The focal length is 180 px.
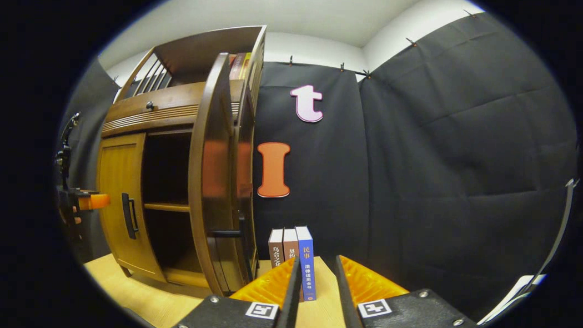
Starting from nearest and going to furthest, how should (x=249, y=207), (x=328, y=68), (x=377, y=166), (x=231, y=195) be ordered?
1. (x=231, y=195)
2. (x=249, y=207)
3. (x=377, y=166)
4. (x=328, y=68)

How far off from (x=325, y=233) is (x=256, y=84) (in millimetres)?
951

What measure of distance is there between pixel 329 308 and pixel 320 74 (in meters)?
1.44

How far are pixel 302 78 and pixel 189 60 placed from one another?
29.24 inches

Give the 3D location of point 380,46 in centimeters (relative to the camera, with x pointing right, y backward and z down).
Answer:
(101.1, -152.3, -167.6)

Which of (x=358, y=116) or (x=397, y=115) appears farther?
(x=358, y=116)

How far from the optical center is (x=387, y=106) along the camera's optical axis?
87.3cm

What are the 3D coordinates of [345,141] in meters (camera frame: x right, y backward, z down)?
(0.313, -1.005, -0.153)

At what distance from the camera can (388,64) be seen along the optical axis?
0.84 m

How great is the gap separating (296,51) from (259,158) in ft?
5.84

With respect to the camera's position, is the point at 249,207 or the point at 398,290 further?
the point at 249,207

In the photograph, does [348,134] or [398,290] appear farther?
[348,134]

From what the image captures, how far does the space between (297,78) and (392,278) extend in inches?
58.20

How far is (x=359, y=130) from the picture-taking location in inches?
40.19

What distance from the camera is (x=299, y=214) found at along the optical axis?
0.93 meters

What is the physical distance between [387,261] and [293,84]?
1312 millimetres

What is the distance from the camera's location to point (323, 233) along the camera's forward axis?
91.0 cm

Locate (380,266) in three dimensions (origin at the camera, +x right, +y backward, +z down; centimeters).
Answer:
(47.9, -73.9, 63.9)

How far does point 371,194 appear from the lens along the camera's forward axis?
94.3 centimetres

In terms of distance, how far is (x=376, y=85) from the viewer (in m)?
0.97

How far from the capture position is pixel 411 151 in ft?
2.27

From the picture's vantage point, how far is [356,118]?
103.8 centimetres

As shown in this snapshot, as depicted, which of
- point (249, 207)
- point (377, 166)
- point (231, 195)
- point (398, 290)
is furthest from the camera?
point (377, 166)
